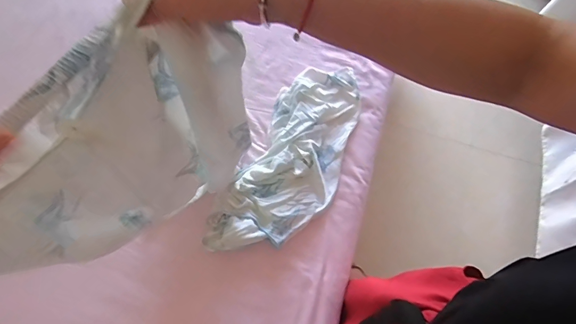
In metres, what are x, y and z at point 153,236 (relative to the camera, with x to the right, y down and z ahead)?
(-0.302, 0.168, 0.885)

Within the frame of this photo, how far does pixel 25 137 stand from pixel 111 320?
26.97 inches

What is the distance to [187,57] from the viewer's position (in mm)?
371

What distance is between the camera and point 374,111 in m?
1.048

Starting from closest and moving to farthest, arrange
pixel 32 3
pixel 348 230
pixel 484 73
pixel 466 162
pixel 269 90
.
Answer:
pixel 484 73 < pixel 348 230 < pixel 269 90 < pixel 32 3 < pixel 466 162

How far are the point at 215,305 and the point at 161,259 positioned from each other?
157 mm

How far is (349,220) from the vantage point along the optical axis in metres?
0.943

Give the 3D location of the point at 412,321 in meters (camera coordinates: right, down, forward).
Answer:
(0.136, 0.173, 0.427)

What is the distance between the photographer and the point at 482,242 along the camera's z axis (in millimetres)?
1453

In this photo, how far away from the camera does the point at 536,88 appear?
0.298 metres

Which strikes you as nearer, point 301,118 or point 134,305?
point 134,305

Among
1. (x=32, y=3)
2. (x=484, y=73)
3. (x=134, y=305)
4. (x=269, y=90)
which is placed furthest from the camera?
(x=32, y=3)

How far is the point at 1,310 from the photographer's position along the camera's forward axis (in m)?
0.818

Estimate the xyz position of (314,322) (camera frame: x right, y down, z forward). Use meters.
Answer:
(0.058, 0.346, 0.852)

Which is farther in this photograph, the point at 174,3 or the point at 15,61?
the point at 15,61

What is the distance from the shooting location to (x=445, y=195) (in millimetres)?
1500

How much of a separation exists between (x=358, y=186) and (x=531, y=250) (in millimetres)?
862

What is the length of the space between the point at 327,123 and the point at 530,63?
2.385 ft

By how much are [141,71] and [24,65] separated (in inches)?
45.17

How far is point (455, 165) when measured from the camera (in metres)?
1.491

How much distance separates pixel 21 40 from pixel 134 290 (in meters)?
0.897

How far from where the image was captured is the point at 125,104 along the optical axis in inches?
13.90

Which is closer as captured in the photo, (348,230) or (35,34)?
(348,230)
